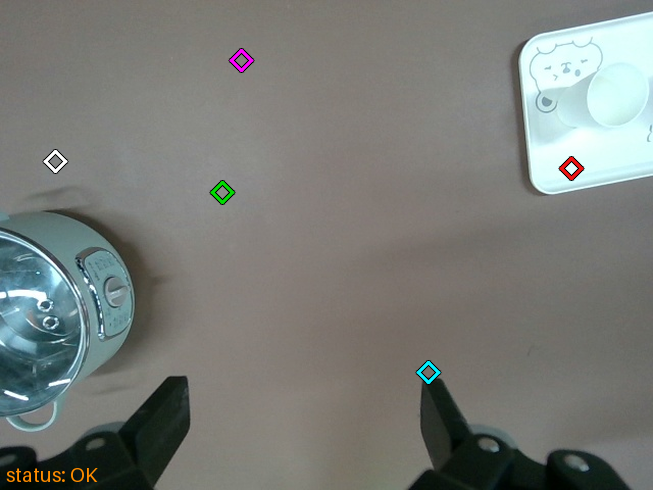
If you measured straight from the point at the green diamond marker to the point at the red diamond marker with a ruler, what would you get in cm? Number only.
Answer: 51.2
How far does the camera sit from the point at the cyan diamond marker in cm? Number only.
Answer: 63.0
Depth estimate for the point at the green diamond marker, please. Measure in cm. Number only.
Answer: 57.7
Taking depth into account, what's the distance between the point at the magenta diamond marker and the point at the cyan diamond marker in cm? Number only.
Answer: 54.3
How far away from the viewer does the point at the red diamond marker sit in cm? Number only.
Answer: 57.6
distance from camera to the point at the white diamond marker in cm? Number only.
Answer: 56.6
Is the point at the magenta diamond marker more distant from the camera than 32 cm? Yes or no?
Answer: Yes.
